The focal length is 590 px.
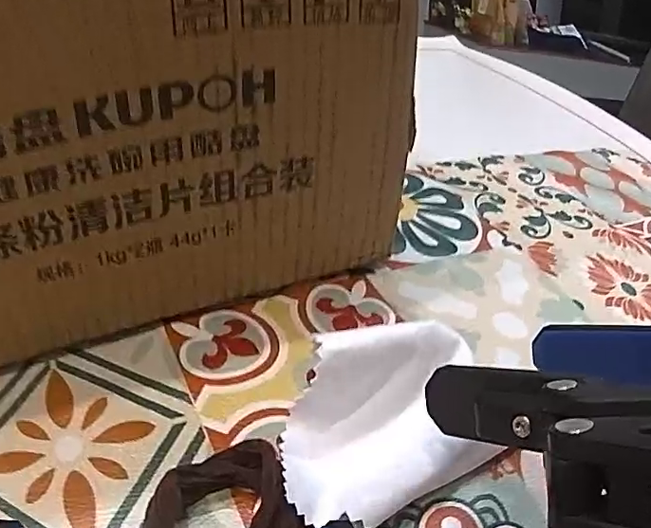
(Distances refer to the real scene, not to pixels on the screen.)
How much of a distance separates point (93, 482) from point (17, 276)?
7.2 centimetres

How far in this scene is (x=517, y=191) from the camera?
349 mm

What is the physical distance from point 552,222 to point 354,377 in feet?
0.675

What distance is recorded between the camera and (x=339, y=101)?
7.87 inches

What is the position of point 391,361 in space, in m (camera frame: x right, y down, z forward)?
(0.020, 0.029, 0.176)

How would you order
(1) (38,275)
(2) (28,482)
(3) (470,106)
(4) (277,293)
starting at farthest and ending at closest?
(3) (470,106) → (4) (277,293) → (1) (38,275) → (2) (28,482)

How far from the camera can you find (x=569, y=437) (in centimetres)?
8.3

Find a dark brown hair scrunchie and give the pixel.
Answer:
[228, 526]

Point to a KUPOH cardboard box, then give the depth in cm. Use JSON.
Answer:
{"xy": [76, 156], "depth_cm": 16.1}

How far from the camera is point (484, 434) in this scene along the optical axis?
13.1 centimetres

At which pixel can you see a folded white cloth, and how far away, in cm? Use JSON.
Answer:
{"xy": [380, 422], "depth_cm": 17.2}

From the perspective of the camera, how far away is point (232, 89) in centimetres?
17.7

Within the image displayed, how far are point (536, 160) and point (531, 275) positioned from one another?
0.153m

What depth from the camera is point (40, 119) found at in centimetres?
15.0

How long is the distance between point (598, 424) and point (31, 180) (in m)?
0.158

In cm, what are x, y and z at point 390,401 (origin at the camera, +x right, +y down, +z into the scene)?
(2.1, 4.1, 17.5)

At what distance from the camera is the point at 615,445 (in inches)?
3.07

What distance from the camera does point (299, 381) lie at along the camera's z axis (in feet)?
0.660

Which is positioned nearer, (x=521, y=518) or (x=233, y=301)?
(x=521, y=518)

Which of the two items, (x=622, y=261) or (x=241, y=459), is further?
(x=622, y=261)
